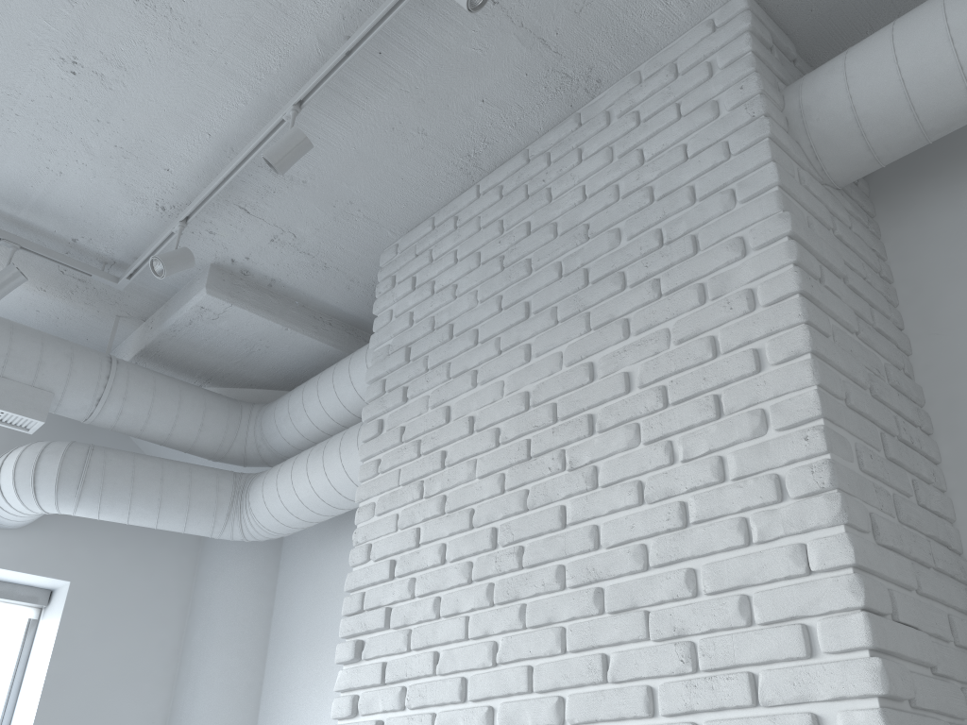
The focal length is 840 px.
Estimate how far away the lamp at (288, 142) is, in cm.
255.9
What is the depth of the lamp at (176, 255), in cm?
307.3
